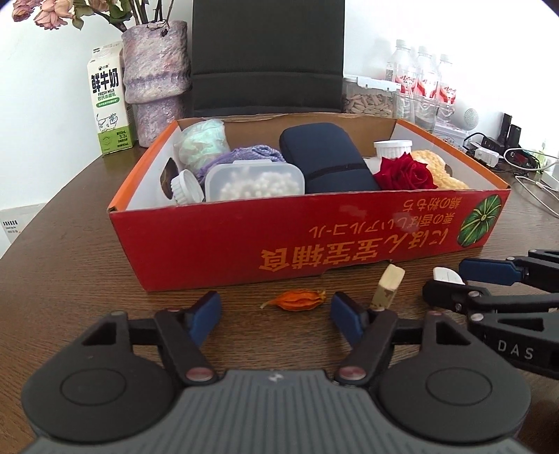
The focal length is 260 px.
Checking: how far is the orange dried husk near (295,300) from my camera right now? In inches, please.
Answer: 6.3
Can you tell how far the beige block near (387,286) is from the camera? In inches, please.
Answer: 5.5
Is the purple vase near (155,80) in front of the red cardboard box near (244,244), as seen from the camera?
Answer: No.
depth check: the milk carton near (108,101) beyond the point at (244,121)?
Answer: Yes.
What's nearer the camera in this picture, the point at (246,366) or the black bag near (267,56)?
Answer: point at (246,366)
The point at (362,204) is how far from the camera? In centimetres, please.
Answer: 15.0
